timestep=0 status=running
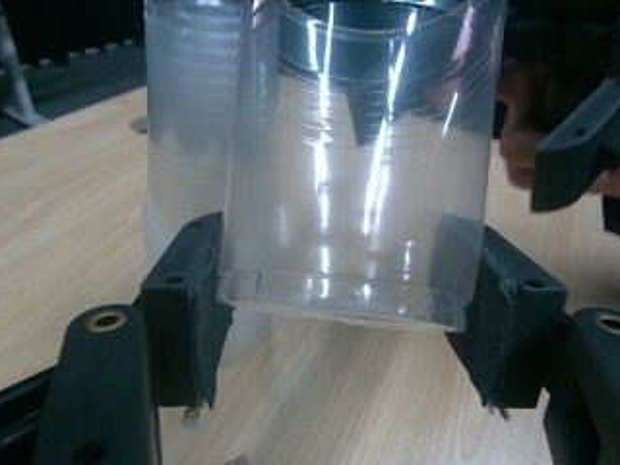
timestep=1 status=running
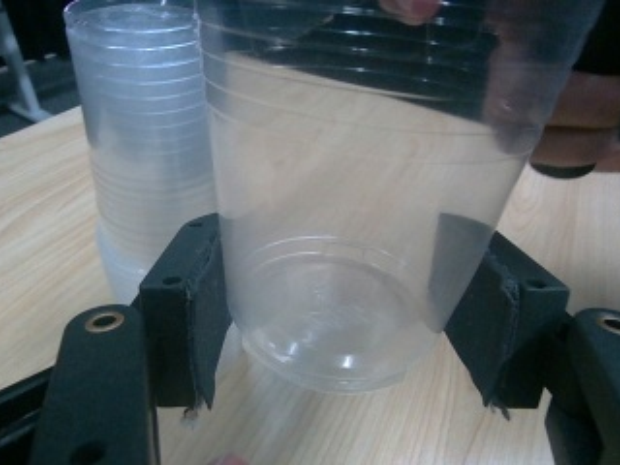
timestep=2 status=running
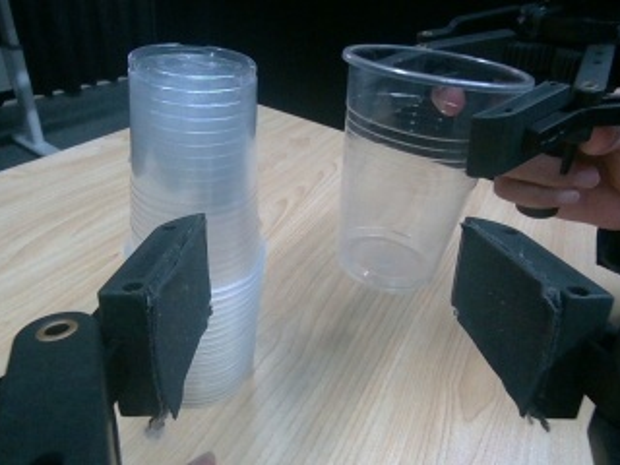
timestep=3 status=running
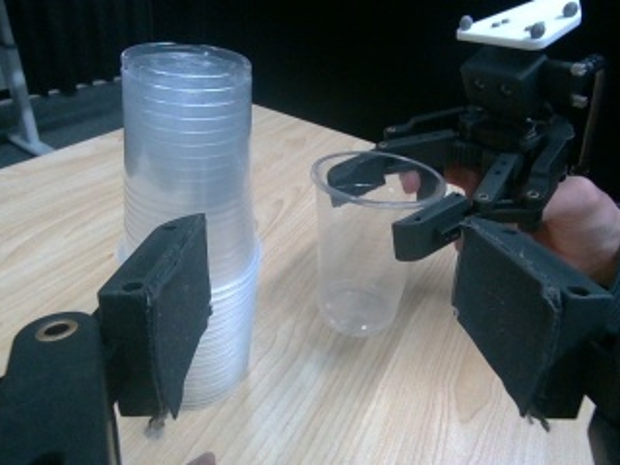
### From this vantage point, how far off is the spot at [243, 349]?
24.3 cm.

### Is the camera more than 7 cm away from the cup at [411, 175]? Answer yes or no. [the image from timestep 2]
Yes.

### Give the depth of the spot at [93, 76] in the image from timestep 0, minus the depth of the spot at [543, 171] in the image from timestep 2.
179.5 cm.

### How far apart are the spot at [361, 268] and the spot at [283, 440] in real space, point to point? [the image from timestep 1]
17.6 cm.

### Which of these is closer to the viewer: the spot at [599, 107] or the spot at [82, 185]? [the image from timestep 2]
The spot at [599, 107].

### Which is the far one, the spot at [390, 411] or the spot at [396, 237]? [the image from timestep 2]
The spot at [390, 411].

